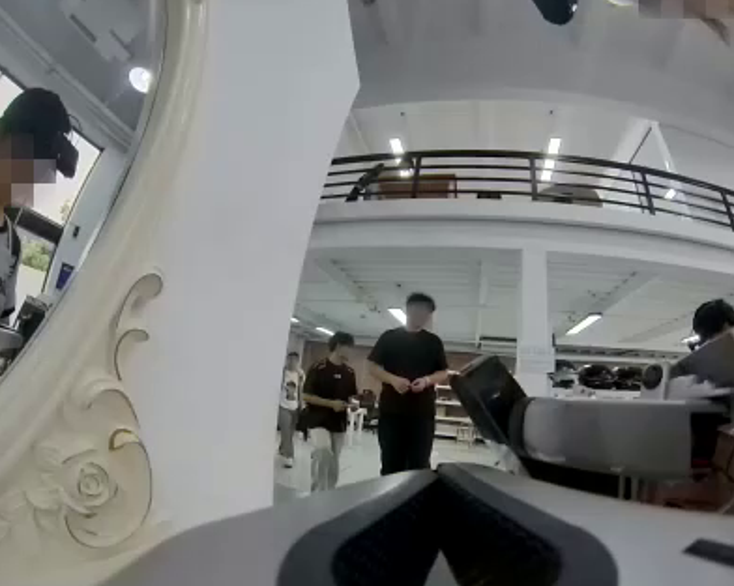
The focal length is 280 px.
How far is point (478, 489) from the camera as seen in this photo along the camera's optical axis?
0.07 m

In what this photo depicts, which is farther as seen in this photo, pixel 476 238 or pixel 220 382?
pixel 476 238

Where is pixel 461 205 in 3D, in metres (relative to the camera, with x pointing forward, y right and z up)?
(2.307, 0.783, 0.771)

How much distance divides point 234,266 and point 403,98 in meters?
3.34

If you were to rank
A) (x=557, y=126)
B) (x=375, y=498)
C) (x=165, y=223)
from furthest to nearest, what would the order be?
1. (x=557, y=126)
2. (x=165, y=223)
3. (x=375, y=498)

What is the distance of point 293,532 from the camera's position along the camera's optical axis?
0.06 meters

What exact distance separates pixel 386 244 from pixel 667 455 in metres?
2.46

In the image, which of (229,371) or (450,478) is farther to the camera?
(229,371)

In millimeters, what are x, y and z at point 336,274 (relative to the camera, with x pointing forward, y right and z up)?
(3282, -354, 216)

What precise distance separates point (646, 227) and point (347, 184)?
9.332ft

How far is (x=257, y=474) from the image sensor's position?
47.7cm

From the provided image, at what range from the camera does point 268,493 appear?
0.49m

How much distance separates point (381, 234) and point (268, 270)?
6.675 ft

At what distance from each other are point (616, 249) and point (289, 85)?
2.61 m

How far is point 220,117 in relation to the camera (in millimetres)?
402

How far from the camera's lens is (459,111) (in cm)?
349.9

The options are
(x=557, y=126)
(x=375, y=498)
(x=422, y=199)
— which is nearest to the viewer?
(x=375, y=498)

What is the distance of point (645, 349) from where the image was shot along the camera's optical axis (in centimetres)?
269.9

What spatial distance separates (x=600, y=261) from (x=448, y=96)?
236.0cm

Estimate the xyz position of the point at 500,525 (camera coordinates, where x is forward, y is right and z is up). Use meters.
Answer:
(0.056, 0.035, -0.064)

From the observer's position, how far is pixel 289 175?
58.7cm

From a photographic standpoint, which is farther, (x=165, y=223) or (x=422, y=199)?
(x=422, y=199)

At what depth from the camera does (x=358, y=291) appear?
3.58 m
